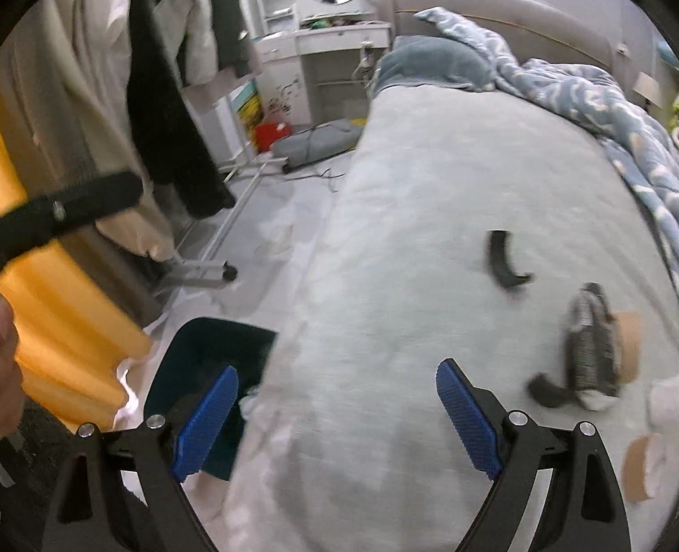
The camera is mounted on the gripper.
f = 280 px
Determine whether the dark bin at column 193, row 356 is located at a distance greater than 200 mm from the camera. Yep
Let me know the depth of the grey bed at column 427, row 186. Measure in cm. 29 cm
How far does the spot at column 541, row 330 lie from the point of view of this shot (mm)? 158 mm
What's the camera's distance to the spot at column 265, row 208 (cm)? 107 cm
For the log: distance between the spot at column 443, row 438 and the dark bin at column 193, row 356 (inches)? 17 in
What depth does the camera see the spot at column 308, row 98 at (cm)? 134 cm
